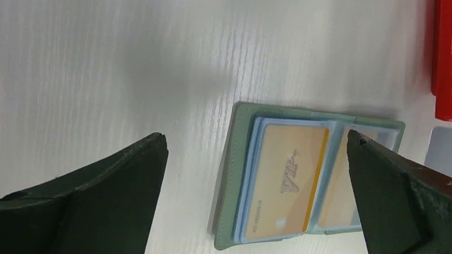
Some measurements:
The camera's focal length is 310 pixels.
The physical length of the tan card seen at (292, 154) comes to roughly 8.4 centimeters.
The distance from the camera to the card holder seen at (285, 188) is 22.2 centimeters.
